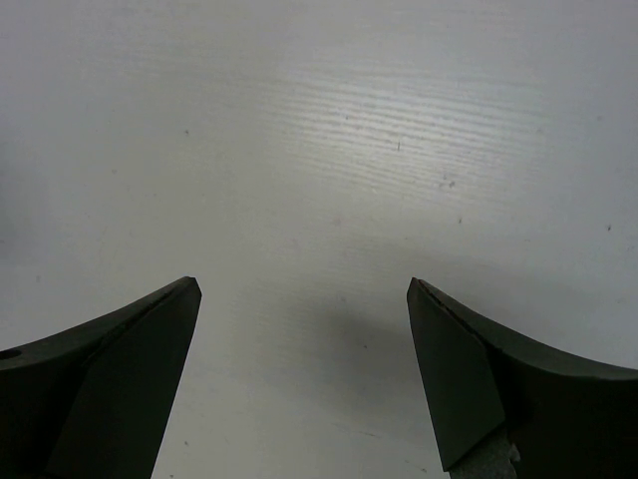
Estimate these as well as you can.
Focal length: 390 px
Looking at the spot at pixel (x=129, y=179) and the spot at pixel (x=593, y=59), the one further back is the spot at pixel (x=129, y=179).
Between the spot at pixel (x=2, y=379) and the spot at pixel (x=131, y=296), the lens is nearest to the spot at pixel (x=2, y=379).
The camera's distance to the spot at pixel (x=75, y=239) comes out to 317 mm.
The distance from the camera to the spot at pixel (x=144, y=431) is 105 mm.
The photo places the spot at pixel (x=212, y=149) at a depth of 277 mm.
